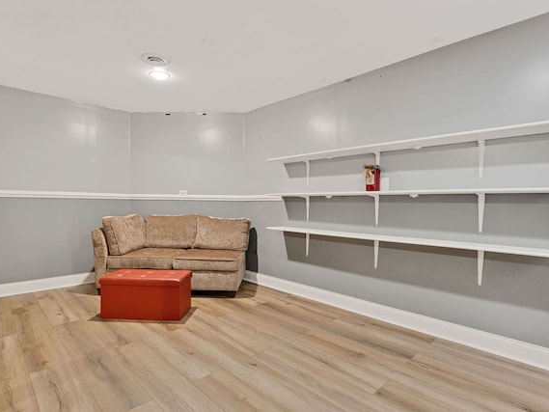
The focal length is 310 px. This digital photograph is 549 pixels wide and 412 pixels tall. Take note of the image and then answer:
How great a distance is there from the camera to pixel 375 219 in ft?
9.79

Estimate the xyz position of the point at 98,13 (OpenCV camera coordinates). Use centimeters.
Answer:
(-123, -135, 212)

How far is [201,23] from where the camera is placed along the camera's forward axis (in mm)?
2274

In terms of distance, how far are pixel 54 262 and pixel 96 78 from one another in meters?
2.29

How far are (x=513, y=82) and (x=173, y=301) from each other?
10.5 ft

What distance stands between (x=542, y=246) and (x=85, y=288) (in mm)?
4523

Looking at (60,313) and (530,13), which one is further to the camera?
(60,313)

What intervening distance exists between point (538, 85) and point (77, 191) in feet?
15.7

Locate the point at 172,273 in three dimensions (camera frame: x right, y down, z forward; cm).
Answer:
(-100, 66, 297)

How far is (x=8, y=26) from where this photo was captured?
2.26m

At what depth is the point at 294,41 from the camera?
2519mm

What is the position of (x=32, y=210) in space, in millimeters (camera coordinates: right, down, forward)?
(-2898, 58, 3592)

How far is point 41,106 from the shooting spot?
364 cm

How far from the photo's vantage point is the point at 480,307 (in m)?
2.42

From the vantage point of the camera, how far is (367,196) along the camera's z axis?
308 centimetres

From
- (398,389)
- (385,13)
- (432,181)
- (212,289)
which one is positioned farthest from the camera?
(212,289)

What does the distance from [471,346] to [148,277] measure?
108 inches

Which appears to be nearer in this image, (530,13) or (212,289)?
(530,13)

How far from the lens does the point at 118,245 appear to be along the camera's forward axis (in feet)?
11.6

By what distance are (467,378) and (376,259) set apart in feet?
3.87

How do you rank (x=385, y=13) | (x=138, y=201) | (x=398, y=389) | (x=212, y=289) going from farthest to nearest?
(x=138, y=201) → (x=212, y=289) → (x=385, y=13) → (x=398, y=389)

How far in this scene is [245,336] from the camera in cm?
249

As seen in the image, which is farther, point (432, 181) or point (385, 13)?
point (432, 181)
